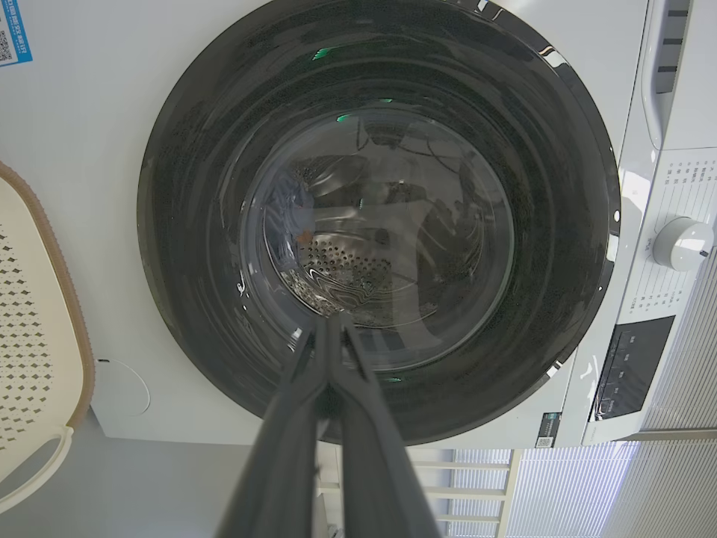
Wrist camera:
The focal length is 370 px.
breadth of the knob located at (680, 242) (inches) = 1.8
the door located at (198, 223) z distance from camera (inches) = 13.8
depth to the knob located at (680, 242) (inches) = 13.5
